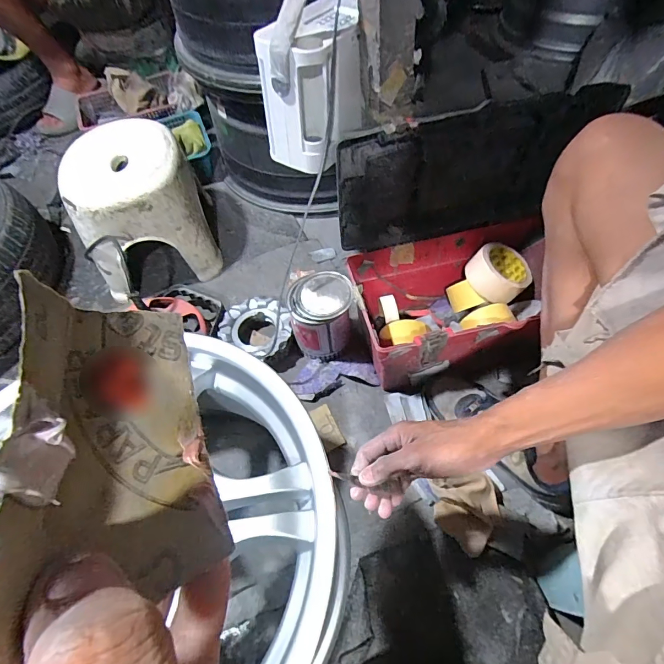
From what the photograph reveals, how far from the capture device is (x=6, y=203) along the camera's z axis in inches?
30.32

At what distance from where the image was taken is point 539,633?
50.2 cm

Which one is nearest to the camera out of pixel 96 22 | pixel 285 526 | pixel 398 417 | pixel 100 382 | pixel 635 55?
pixel 100 382

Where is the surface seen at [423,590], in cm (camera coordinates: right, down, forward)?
(11.9, 33.8, 52.4)

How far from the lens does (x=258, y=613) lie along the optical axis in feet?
1.742

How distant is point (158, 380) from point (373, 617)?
534 mm

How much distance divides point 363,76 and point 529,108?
0.230 meters

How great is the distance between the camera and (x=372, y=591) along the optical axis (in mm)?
526

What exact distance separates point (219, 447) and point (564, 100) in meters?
0.720

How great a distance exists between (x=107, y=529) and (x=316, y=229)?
888 mm

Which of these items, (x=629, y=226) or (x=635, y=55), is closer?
(x=629, y=226)

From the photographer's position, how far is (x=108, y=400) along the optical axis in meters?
0.114

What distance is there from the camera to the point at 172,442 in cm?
12.0

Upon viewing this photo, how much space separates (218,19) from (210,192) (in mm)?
399

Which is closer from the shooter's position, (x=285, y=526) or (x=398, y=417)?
(x=285, y=526)

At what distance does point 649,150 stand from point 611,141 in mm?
34

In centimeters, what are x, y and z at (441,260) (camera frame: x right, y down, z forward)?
(19.5, -12.7, 71.4)

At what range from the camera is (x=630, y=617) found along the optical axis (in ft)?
1.035

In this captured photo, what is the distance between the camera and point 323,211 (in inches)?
37.33

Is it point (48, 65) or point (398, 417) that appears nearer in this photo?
point (398, 417)

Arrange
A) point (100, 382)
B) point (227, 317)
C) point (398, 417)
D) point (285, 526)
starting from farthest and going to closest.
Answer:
point (227, 317), point (398, 417), point (285, 526), point (100, 382)

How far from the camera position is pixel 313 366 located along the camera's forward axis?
2.384 feet

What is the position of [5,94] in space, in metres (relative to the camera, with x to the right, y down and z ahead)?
(-0.914, -0.664, 1.119)
